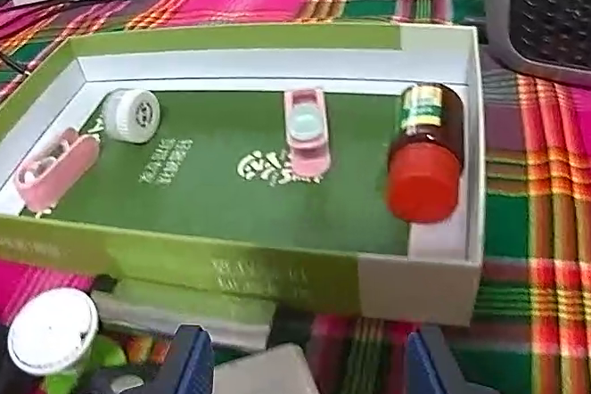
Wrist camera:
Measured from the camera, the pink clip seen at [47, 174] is 24 cm away.
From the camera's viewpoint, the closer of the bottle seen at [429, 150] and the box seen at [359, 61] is the bottle.
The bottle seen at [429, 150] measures 3 cm across.
